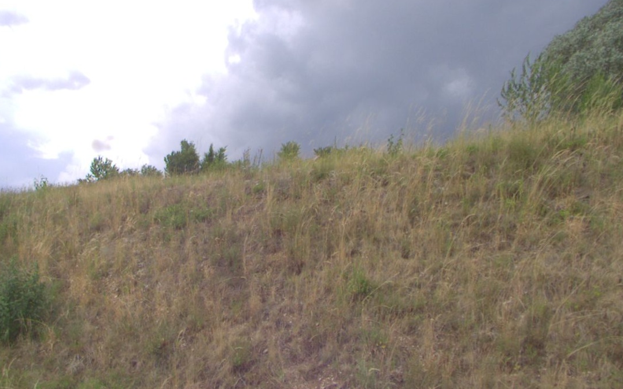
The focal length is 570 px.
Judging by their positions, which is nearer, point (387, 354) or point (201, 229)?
point (387, 354)

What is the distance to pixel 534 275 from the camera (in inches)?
259

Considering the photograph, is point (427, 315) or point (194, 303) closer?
point (427, 315)

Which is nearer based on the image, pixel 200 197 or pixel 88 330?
pixel 88 330

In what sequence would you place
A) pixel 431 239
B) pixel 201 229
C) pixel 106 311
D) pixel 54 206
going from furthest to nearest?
1. pixel 54 206
2. pixel 201 229
3. pixel 106 311
4. pixel 431 239

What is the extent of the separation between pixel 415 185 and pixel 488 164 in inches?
41.5

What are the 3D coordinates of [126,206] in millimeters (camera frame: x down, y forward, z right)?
(225, 11406, -3804)

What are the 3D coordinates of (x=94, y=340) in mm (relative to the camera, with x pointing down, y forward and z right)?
(1955, 7524, -3036)

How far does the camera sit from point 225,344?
664 centimetres

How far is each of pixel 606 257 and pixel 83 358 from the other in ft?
21.0

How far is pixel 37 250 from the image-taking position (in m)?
10.7

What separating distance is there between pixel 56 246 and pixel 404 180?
22.2 ft

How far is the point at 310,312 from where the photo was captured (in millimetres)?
6827

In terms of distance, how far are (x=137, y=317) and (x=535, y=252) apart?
5.19 meters

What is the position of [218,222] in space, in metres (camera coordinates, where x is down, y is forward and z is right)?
(0.43, 9.24, -1.53)

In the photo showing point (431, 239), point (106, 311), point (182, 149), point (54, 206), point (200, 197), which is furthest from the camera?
point (182, 149)

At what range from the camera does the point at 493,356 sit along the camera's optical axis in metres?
5.41

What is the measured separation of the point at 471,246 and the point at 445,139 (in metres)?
3.13

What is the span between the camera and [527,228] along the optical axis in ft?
23.6

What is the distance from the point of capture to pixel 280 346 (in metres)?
6.52

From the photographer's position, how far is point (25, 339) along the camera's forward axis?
794 cm

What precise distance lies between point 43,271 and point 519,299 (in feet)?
25.5

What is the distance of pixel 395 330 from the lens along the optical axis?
20.6 ft
